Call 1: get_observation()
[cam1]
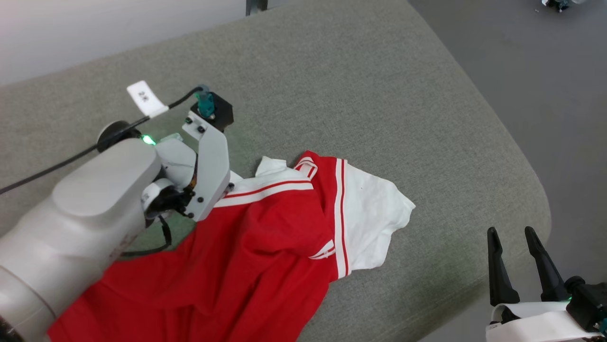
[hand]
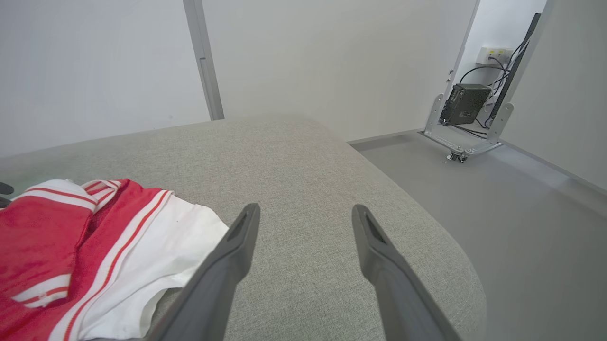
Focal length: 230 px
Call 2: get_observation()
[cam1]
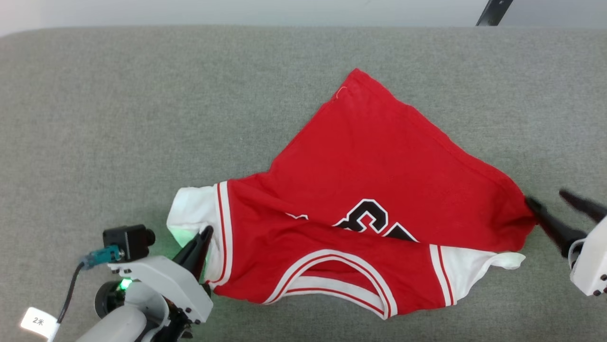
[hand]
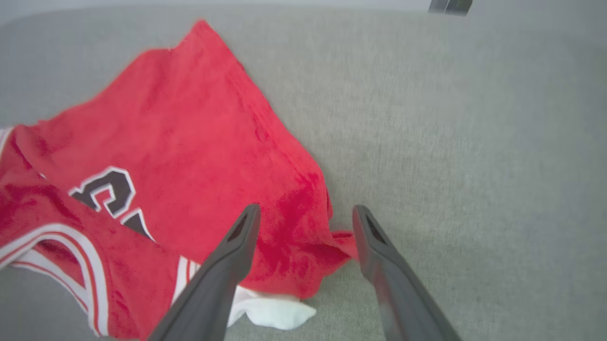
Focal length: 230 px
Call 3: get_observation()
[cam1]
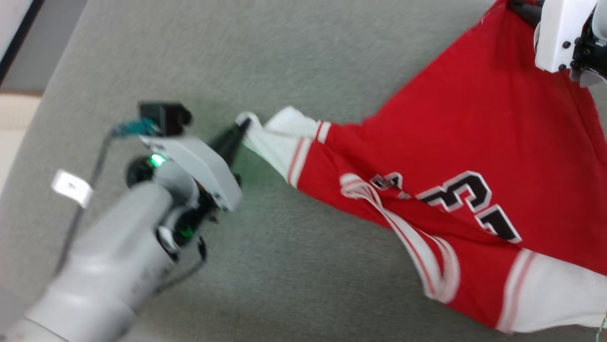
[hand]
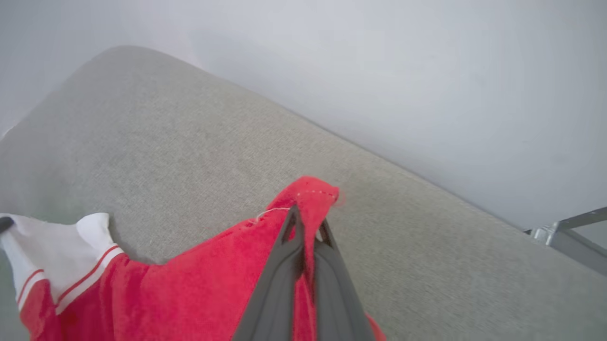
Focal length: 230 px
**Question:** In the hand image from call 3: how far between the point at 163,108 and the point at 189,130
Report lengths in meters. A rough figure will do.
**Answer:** About 0.06 meters.

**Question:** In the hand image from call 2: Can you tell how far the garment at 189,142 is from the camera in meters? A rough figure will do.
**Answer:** About 0.22 meters.

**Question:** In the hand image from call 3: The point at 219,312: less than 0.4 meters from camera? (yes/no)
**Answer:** Yes.

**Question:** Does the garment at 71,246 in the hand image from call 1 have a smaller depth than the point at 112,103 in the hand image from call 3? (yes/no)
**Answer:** Yes.

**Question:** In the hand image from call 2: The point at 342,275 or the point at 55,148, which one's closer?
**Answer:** The point at 342,275.

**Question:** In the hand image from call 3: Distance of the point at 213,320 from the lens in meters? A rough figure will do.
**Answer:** About 0.18 meters.

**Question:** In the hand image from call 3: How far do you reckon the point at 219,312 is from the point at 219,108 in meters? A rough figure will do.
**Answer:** About 0.24 meters.

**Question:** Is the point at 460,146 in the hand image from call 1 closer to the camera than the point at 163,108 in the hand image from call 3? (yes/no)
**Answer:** No.

